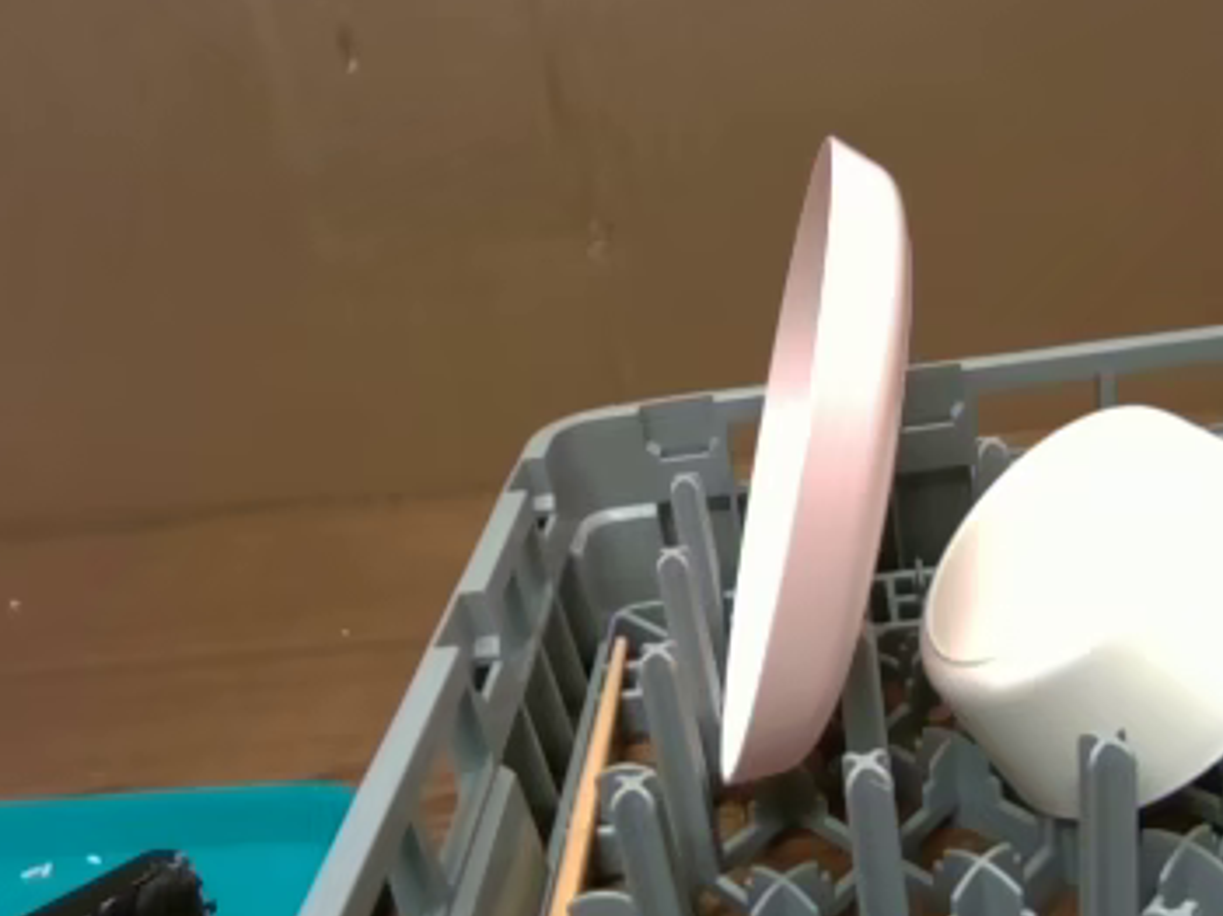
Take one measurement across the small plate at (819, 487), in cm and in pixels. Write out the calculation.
True size ≈ 15.0 cm
Edge pixels: (775, 770), (872, 162)
Size in the image = √((872 - 775)² + (770 - 162)²) = 616 px
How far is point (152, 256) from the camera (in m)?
0.620
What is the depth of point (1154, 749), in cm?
26.9
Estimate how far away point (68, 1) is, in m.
0.564
